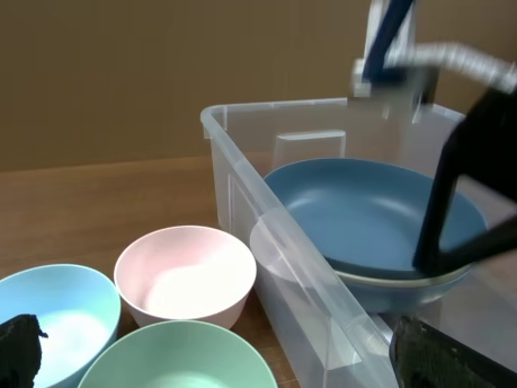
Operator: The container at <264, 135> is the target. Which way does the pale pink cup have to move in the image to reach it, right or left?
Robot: right
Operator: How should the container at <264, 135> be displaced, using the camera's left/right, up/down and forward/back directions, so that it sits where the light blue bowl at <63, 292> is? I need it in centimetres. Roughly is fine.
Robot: 19 to the left, 16 down, 12 back
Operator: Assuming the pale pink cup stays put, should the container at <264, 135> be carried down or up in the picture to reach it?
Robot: down
